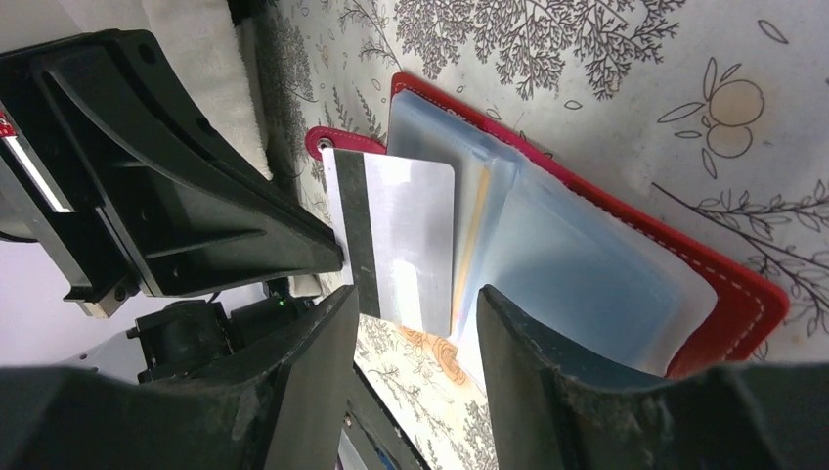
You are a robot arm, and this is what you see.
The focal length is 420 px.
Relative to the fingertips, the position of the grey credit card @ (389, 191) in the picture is higher.
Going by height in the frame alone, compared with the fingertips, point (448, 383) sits lower.
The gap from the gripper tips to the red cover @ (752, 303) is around 9.4 cm.
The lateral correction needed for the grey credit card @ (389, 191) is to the left.
